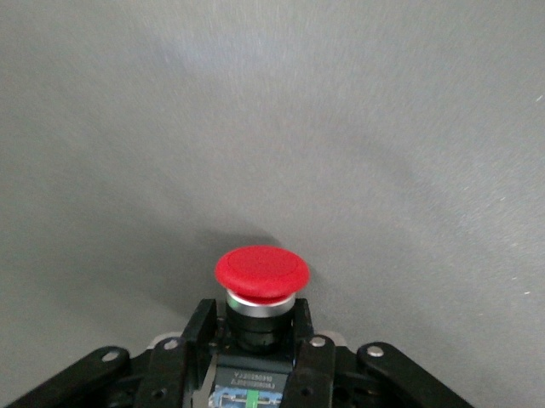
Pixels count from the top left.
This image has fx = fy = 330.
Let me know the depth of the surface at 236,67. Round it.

15 cm

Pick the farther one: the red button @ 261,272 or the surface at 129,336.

the surface at 129,336

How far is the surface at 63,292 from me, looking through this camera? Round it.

17 cm

